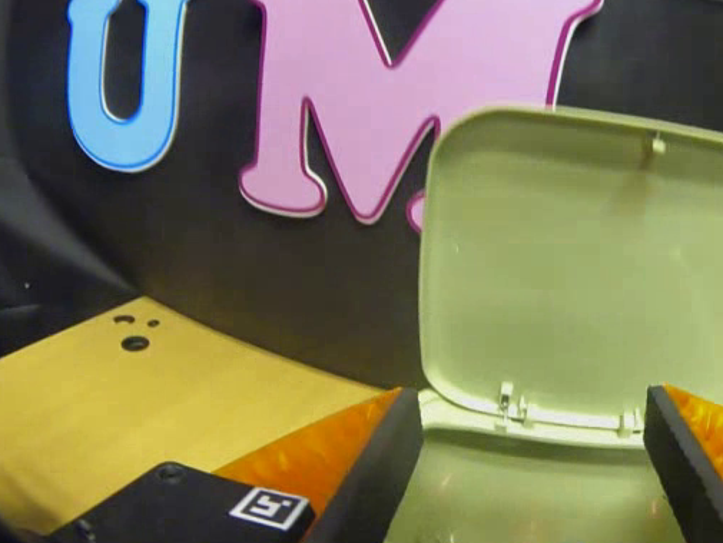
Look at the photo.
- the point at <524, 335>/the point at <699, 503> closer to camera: The point at <699, 503>
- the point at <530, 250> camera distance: 191 mm
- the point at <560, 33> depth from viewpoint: 292 mm
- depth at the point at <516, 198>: 181 mm
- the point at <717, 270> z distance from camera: 157 mm
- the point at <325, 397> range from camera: 690 mm
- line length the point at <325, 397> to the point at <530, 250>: 566 mm
